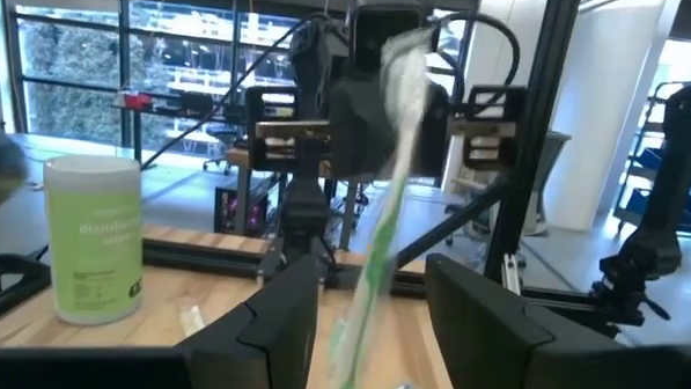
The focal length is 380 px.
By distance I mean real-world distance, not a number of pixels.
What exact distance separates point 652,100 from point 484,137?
17.078 feet

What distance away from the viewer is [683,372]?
35 millimetres

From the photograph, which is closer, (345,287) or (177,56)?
(345,287)

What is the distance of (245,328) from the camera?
0.06 m

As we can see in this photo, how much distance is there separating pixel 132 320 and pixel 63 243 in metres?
0.14

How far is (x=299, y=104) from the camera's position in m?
0.26

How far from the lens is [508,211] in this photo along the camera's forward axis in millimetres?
640

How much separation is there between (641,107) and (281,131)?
4.97m

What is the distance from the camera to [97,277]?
478 mm

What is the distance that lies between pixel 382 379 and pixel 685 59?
5347 mm

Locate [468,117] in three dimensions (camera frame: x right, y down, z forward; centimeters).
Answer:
(8.3, -5.2, 25.6)

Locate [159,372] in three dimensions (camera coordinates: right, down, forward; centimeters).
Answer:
(-1.7, 1.7, 3.4)

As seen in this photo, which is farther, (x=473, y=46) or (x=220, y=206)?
(x=473, y=46)

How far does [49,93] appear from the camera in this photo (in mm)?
4384

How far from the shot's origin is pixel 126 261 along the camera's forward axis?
50.2 cm

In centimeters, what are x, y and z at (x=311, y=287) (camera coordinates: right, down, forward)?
(-0.8, 2.2, 8.8)

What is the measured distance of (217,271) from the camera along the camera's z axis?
0.68 m

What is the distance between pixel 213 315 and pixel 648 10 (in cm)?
485.3

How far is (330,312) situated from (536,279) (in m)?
2.71

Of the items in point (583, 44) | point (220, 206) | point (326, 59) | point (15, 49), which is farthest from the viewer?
point (15, 49)

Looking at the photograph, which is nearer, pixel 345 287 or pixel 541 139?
pixel 541 139

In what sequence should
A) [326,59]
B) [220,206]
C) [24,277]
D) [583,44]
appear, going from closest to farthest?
[326,59] → [24,277] → [220,206] → [583,44]

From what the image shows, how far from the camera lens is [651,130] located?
400.9 centimetres
